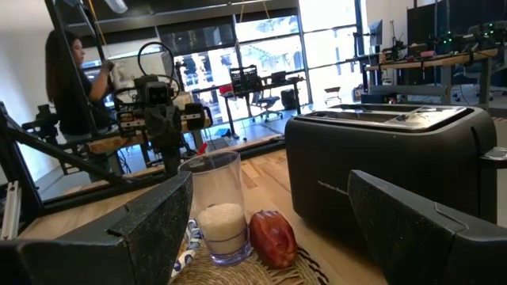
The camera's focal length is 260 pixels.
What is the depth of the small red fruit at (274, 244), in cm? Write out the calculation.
Physical span ≈ 7.6 cm
Endpoints: (263, 210), (282, 268)
Span in pixels = √((282 - 263)² + (268 - 210)²) = 61 px
Depth = focal length · physical span / span in pixels = 260 · 7.6 / 61 = 32.4 cm
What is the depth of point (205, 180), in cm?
31.0
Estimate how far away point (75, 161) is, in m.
0.680
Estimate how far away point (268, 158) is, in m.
0.772
